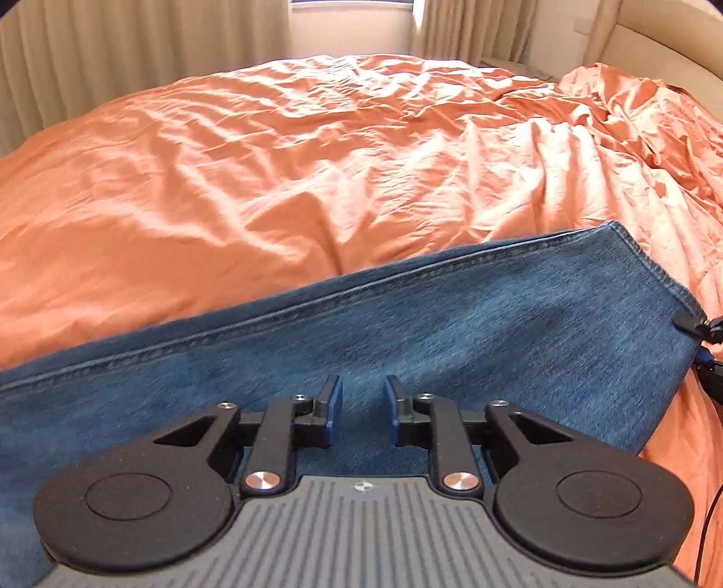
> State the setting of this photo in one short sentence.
It is a bedroom, looking across a bed with curtains behind it.
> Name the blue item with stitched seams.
A pair of denim jeans
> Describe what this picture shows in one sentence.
A robot gripper with two dark jaws is in front of a pair of blue jeans laid out on a bed with a wrinkled orange sheet, while part of another dark gripper touches the jeans at the right edge.
> Quick one: the orange bed at (316, 149) nearer the lens than the jeans at (452, 316)? Write 1 for yes and 0 for no.
0
> Camera-to-pixel (373, 150) range?
About 14.9 inches
